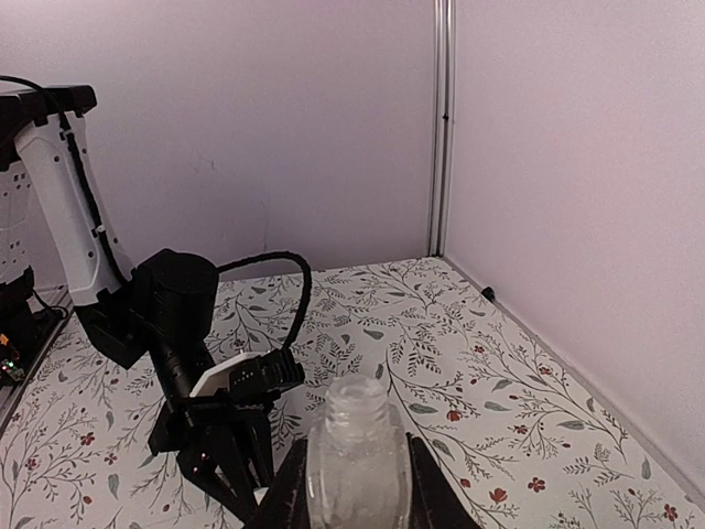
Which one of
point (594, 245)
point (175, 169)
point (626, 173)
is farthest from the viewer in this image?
point (175, 169)

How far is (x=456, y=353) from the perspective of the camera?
46.1cm

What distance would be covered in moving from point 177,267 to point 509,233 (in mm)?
487

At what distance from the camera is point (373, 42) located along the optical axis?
0.608 meters

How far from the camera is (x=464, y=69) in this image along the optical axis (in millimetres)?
609

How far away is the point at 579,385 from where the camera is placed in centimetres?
38.5

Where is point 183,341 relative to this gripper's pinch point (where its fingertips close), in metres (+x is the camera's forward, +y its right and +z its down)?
(0.195, -0.145, 0.013)

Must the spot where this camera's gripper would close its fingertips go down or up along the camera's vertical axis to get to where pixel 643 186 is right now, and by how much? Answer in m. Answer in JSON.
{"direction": "up", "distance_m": 0.134}

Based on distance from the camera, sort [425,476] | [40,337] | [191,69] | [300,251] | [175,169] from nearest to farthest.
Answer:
[425,476], [40,337], [191,69], [175,169], [300,251]

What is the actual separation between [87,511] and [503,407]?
0.435 meters

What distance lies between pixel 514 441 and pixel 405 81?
0.621 m

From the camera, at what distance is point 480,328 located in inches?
20.07

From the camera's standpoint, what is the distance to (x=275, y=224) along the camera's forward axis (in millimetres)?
702

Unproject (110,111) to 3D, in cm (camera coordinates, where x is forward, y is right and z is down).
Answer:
(53.4, -43.3, -26.8)

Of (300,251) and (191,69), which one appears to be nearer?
(191,69)

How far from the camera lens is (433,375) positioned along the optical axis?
42.5 cm

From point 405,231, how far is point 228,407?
58.0 centimetres

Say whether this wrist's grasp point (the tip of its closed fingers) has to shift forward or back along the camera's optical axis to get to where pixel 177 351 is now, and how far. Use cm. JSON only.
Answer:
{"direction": "forward", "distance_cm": 19.8}

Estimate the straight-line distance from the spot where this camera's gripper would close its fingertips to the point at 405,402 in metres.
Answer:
0.312

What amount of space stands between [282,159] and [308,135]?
2.56 inches

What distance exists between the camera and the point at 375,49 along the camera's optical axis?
61.3cm

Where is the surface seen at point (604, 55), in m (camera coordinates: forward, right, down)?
(0.325, 0.293, -0.242)

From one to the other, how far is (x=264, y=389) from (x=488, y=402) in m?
0.263

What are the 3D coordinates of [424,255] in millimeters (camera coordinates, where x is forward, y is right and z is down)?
(813, 155, -16)

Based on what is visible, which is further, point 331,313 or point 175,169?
point 175,169

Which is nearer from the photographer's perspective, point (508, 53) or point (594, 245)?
point (594, 245)

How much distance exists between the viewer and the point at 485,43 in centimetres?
53.4
